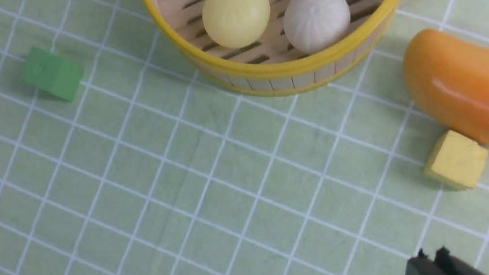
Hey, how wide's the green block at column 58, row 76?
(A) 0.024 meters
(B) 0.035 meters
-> B
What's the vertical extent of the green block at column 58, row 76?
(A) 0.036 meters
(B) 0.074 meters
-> A
